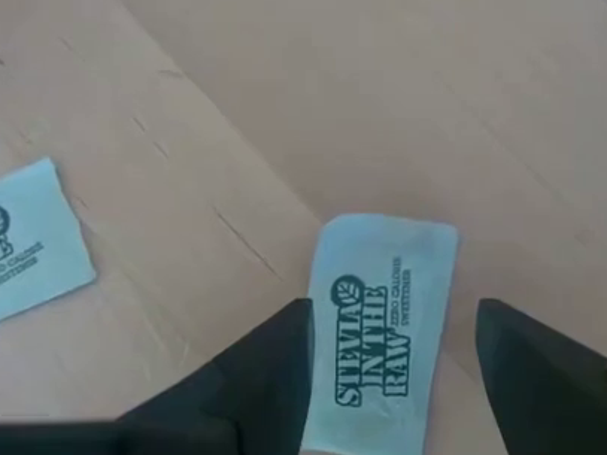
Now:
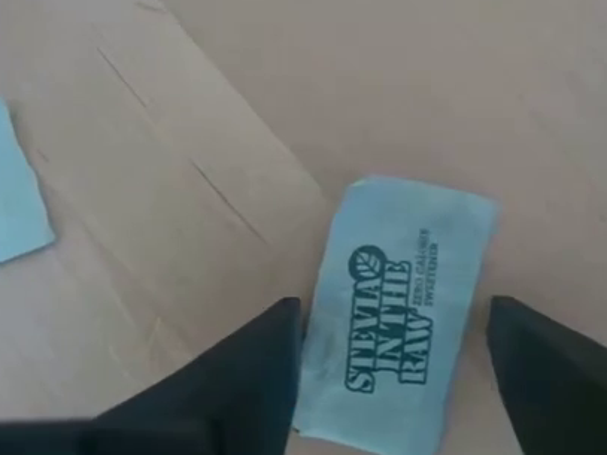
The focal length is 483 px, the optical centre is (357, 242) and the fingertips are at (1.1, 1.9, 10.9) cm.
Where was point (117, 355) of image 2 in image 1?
[150, 375]
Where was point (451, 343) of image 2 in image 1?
[427, 359]
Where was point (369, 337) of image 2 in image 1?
[353, 357]
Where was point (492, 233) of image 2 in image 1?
[457, 260]
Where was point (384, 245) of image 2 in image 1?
[361, 274]
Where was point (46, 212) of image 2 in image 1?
[88, 253]
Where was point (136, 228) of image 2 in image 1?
[163, 266]
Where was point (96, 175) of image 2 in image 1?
[128, 221]
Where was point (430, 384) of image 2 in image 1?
[412, 396]
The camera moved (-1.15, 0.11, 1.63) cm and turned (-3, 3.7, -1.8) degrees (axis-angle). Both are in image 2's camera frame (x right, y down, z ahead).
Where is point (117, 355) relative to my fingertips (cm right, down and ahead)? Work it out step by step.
In image 1: (150, 375)
Lens distortion: small
Without the rotation = (150, 375) rotated by (3, -3.7, 1.8) degrees = (111, 345)
Disparity in y = 345 − 355 = -10 px
Pixels from centre = 345 − 242 = 103 px
Depth = (focal length × move down − pixels from centre × move ahead) / disparity = (483 × 0.11 − 103 × 1.63) / (-10) = (53.13 − 167.89) / (-10) = -114.76 / (-10) = 11.5 cm
Right of the camera = (x − centre x) × depth / focal length = (117 − 357) × 11.5 / 483 = -5.7 cm
Down from the camera = (y − centre y) × depth / focal length = (355 − 242) × 11.5 / 483 = 2.7 cm
From the fingertips = (right, down, depth) − fingertips = (-5.7, 2.7, 11.5) − (1.1, 1.9, 10.9) = (-6.8, 0.8, 0.6) cm
Between the fingers? no
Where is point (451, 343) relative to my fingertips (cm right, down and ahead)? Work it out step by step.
In image 1: (427, 359)
Lens distortion: small
Without the rotation = (427, 359) rotated by (3, -3.7, 1.8) degrees = (392, 333)
Disparity in x = 392 − 451 = -59 px
Pixels from centre = 392 − 357 = 35 px
Depth = (focal length × move right − pixels from centre × move ahead) / disparity = (483 × (-1.15) − 35 × 1.63) / (-59) = (-555.45 − 57.05) / (-59) = -612.5 / (-59) = 10.4 cm
Right of the camera = (x − centre x) × depth / focal length = (451 − 357) × 10.4 / 483 = 2.0 cm
Down from the camera = (y − centre y) × depth / focal length = (343 − 242) × 10.4 / 483 = 2.2 cm
From the fingertips = (right, down, depth) − fingertips = (2.0, 2.2, 10.4) − (1.1, 1.9, 10.9) = (0.9, 0.3, -0.5) cm
Between the fingers? yes
